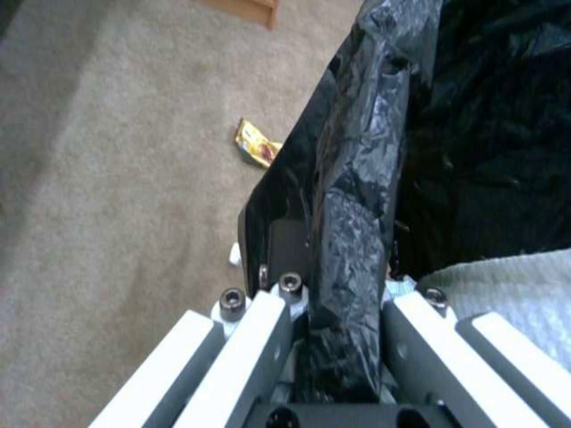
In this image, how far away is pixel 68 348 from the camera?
45.4 cm

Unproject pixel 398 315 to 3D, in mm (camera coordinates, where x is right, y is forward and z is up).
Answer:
(32, 84, -23)

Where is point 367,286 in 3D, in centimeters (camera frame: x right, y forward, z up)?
(2.3, 8.4, -1.6)

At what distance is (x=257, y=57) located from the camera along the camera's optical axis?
34.32 inches

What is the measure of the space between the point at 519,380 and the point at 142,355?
1.743 ft

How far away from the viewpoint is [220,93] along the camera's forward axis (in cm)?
76.3

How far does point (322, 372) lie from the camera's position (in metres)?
0.08

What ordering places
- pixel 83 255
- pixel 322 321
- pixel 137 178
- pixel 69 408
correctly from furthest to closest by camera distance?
pixel 137 178
pixel 83 255
pixel 69 408
pixel 322 321

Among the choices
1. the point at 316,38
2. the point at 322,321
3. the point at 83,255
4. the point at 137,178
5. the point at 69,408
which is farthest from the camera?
the point at 316,38

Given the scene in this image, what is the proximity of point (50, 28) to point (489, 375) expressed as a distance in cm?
89.2

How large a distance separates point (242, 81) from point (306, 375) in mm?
796

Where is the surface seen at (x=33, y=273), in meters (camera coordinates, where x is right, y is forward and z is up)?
(-0.417, 0.475, -0.077)

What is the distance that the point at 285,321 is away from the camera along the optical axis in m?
0.09

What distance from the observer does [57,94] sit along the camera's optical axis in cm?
60.2

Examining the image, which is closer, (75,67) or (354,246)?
(354,246)

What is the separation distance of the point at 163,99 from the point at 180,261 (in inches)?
12.41

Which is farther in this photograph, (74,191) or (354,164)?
(74,191)

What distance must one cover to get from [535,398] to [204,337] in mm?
78

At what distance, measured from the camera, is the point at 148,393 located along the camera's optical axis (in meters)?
0.07

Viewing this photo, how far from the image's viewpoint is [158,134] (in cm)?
65.3

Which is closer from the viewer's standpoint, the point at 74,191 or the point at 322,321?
the point at 322,321

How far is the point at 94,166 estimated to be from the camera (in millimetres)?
574

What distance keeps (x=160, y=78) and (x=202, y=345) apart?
75.0 centimetres
